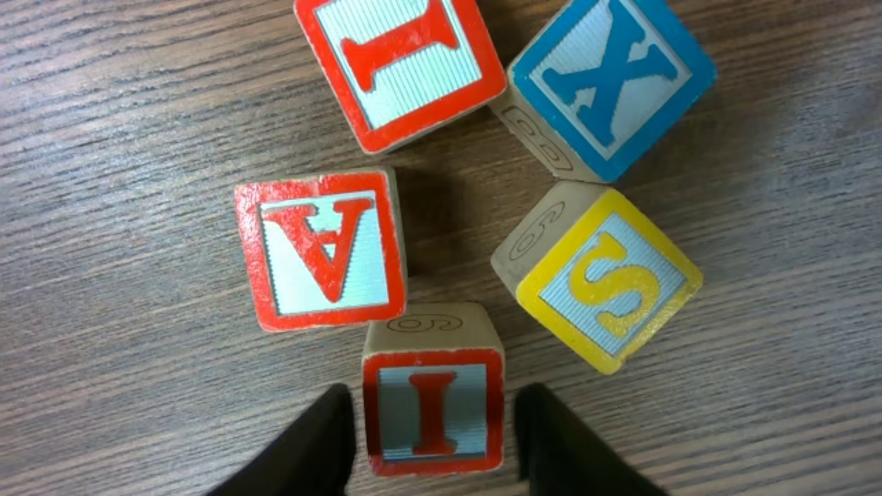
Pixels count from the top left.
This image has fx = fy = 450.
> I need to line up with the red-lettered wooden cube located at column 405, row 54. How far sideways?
left by 6 mm
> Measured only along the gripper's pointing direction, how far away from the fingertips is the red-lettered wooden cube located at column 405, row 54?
16 mm
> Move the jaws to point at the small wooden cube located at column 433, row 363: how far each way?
left by 1 mm, up by 12 mm
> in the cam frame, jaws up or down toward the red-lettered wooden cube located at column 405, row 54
up
